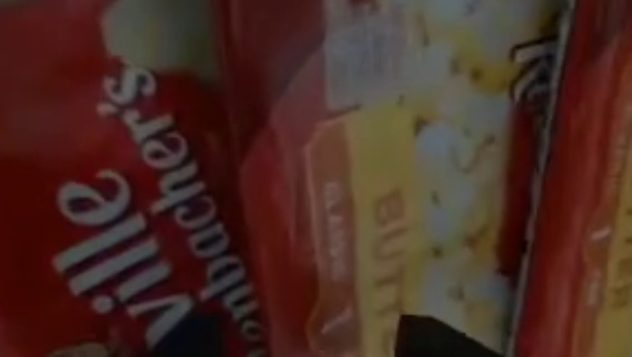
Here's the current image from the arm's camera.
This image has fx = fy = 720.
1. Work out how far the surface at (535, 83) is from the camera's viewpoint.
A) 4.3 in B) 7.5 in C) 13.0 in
A) 4.3 in
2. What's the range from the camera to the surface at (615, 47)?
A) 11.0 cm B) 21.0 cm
A) 11.0 cm
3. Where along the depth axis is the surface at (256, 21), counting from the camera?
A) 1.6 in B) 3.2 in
B) 3.2 in
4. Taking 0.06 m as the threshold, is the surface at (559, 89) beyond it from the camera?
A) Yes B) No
A) Yes
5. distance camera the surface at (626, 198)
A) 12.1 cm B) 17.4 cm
A) 12.1 cm
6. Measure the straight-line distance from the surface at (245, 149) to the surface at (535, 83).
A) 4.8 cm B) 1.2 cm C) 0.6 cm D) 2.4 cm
A) 4.8 cm
